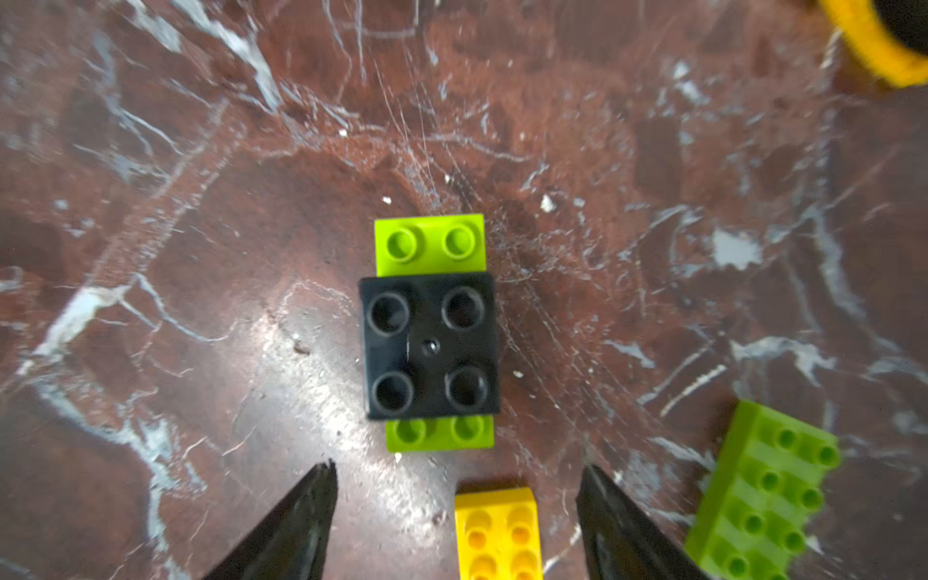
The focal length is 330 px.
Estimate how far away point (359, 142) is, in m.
0.132
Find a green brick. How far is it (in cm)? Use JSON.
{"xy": [778, 456], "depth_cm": 12.3}
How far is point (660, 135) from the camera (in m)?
0.132
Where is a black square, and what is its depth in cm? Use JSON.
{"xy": [430, 317], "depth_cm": 7.4}
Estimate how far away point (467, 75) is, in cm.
13.1
